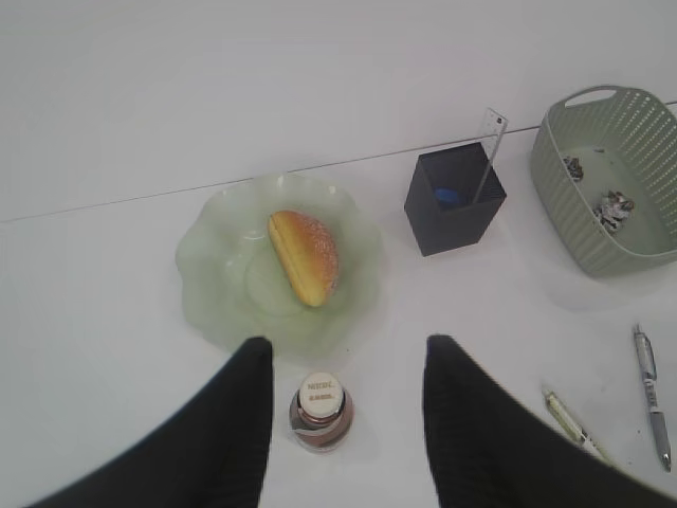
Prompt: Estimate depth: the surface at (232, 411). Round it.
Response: 3 inches

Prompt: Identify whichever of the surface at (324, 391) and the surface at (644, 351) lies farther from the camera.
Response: The surface at (644, 351)

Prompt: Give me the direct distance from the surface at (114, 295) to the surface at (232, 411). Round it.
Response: 22 inches

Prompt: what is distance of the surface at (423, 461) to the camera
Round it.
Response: 20 inches

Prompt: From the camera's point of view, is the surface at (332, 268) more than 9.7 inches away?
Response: Yes

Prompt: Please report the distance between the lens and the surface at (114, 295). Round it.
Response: 23 inches

